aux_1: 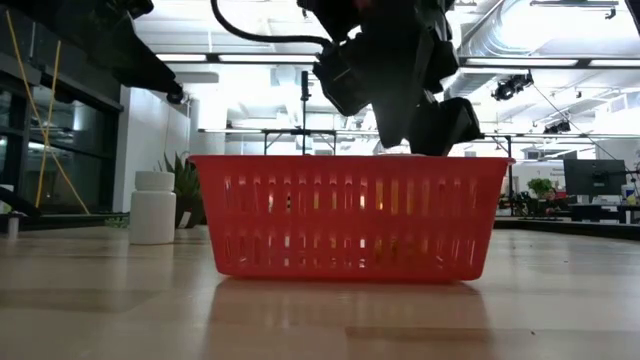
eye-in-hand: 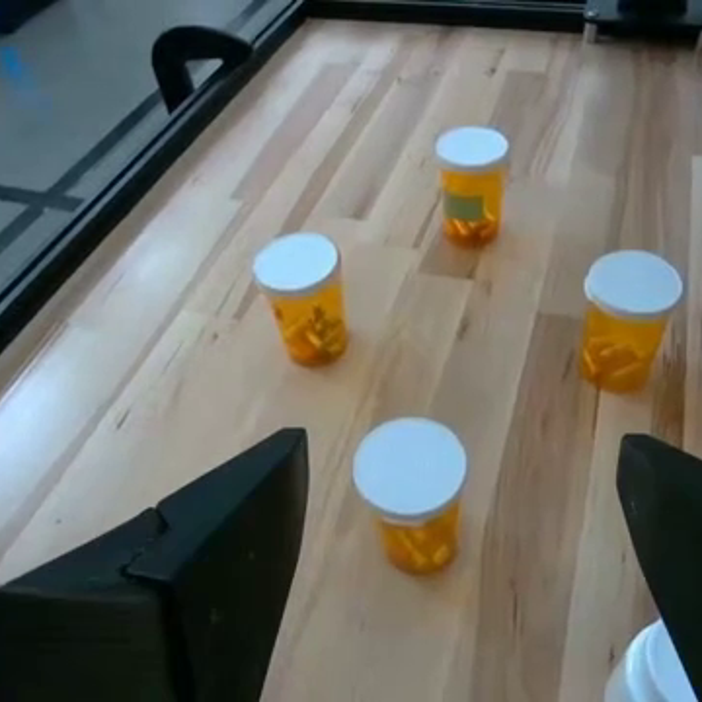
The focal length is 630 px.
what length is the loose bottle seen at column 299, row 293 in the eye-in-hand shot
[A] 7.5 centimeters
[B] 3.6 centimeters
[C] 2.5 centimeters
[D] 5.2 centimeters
A
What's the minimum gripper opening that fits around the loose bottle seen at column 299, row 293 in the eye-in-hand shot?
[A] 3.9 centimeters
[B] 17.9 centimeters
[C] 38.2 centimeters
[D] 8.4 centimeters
A
